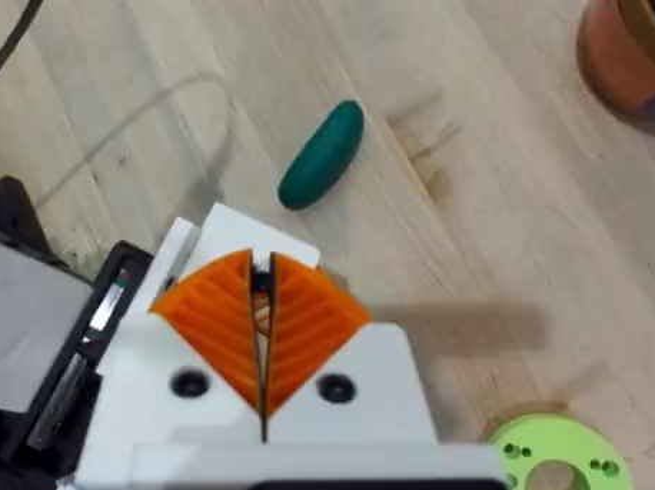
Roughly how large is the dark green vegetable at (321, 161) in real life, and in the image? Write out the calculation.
Actual span ~ 8.9 cm
Opposite edges: (287, 208), (360, 109)
Span in pixels = sqrt((360 - 287)**2 + (208 - 109)**2) = 123 px
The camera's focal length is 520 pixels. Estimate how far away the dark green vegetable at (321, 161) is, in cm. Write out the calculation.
Depth = focal length * actual span / span in pixels = 520 * 8.9 / 123 = 37.6 cm
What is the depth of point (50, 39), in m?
0.456
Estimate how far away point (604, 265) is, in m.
0.359
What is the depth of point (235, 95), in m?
0.420
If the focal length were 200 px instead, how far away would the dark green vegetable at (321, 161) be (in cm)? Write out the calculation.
Depth = focal length * actual span / span in pixels = 200 * 8.9 / 123 = 14.5 cm
